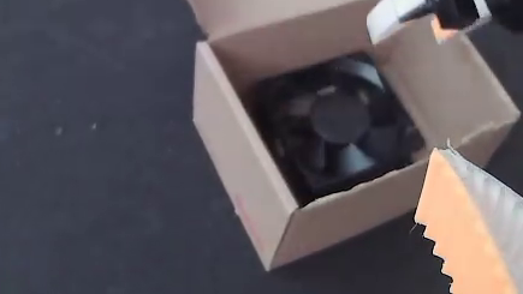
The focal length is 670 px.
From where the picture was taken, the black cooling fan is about 17.2 in away.
